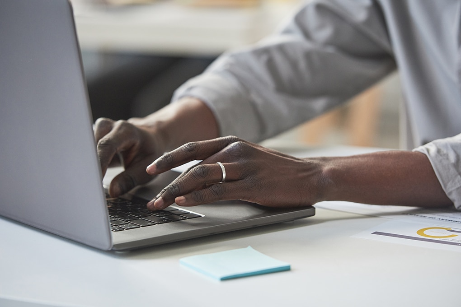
lens-to-laptop keyboard @ column 141, row 214 distance: 0.892 m
